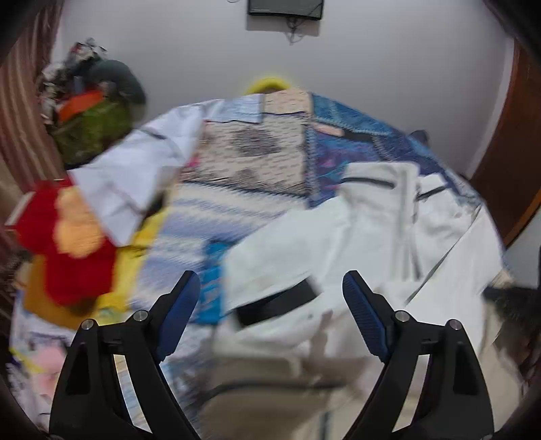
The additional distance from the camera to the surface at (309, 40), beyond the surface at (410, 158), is 44cm.
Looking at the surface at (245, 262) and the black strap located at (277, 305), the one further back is the surface at (245, 262).
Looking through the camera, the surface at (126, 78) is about 84cm away.
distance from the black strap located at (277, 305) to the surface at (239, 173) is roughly 26cm
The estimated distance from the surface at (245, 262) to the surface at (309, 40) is 129cm.
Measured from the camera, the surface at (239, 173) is 38cm away.
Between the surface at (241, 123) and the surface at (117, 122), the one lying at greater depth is the surface at (117, 122).
